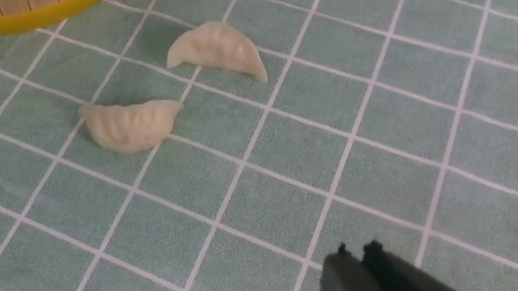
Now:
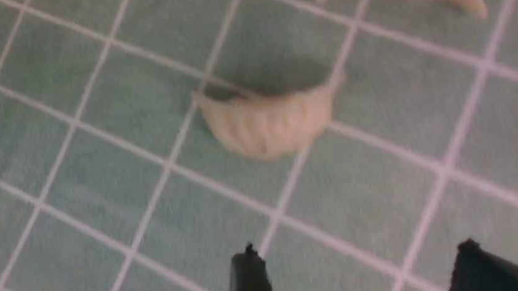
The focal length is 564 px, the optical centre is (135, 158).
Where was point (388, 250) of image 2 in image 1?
[206, 209]
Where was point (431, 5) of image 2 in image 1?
[234, 73]
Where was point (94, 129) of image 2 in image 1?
[1, 135]
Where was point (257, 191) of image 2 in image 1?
[121, 176]
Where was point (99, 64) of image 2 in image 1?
[12, 93]
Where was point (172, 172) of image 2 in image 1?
[59, 163]
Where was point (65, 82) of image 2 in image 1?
out of view
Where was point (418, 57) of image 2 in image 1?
[226, 100]
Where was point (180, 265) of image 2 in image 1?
[59, 225]
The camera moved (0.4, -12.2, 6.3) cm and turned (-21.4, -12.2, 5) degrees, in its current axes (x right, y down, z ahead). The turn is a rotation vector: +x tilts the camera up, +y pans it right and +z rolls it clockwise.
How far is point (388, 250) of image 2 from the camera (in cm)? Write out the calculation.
Match in image 1: (206, 209)
Lens distortion: small
With the camera's turn undone = (206, 209) rotated by (21.4, 12.2, -5) degrees = (335, -23)
Disparity in y = -23 − 250 = -273 px
Pixels from centre = -23 − 158 = -181 px
Depth = (focal length × move down − pixels from centre × move ahead) ÷ disparity = (564 × (-12.2) − (-181) × 6.3) ÷ (-273) = (-6880.8 − (-1140.3)) ÷ (-273) = -5740.5 ÷ (-273) = 21.0 cm
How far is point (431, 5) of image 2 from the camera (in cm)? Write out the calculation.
Match in image 1: (234, 73)
Lens distortion: small
With the camera's turn undone = (234, 73) rotated by (21.4, 12.2, -5) degrees = (371, -200)
Disparity in y = -200 − 5 = -205 px
Pixels from centre = -200 − 158 = -358 px
Depth = (focal length × move down − pixels from centre × move ahead) ÷ disparity = (564 × (-12.2) − (-358) × 6.3) ÷ (-205) = (-6880.8 − (-2255.4)) ÷ (-205) = -4625.4 ÷ (-205) = 22.6 cm
